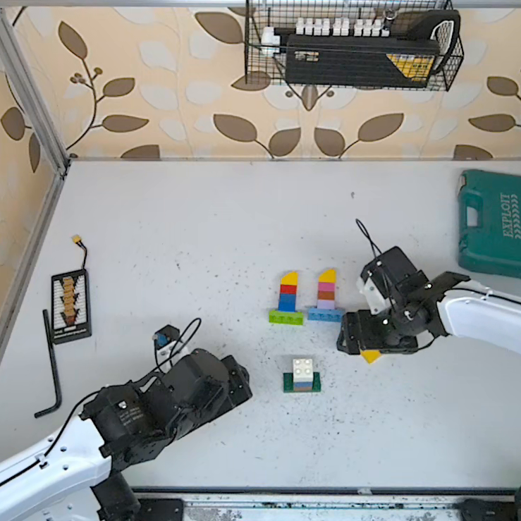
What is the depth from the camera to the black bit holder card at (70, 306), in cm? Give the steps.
Opposite edges: (70, 273), (70, 339)
Real span ≈ 12.8 cm
Apparent span = 339 − 273 = 66 px
Focal length ≈ 520 px
Distance from the camera = focal length × real span / apparent span = 520 × 12.8 / 66 = 100.8 cm
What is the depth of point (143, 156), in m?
1.228
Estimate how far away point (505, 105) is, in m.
1.131
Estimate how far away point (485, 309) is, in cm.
60.0
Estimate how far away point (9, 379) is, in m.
0.913
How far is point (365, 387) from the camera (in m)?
0.890
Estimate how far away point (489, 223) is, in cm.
104.7
